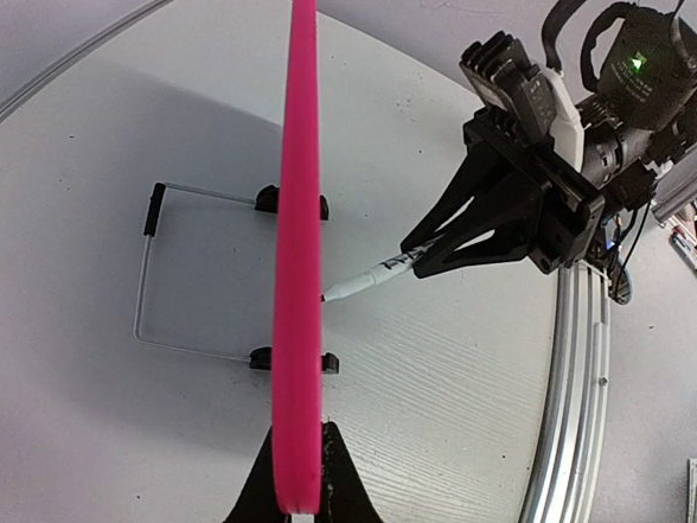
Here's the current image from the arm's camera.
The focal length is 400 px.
**Question:** Estimate the distance from the fingertips to the white marker. Round it.
**Answer:** 0.14 m

